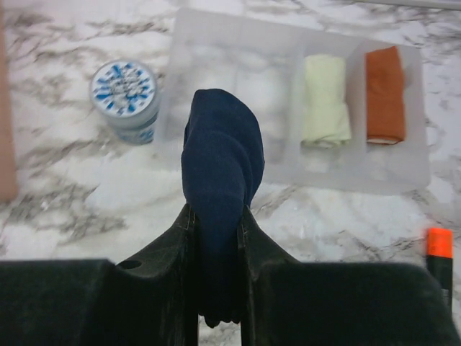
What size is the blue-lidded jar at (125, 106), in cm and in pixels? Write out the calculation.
True size ~ 8.2 cm
Opposite edges: (125, 60), (125, 140)
Size in the image = 140 - 60 = 80 px
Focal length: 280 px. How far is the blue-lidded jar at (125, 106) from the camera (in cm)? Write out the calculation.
Depth = focal length * true size / size in the image = 280 * 8.2 / 80 = 28.7 cm
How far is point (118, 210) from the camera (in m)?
0.31
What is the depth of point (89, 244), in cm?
29.6
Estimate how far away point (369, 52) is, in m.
0.33
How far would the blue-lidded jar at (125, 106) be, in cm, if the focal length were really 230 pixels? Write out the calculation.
Depth = focal length * true size / size in the image = 230 * 8.2 / 80 = 23.6 cm
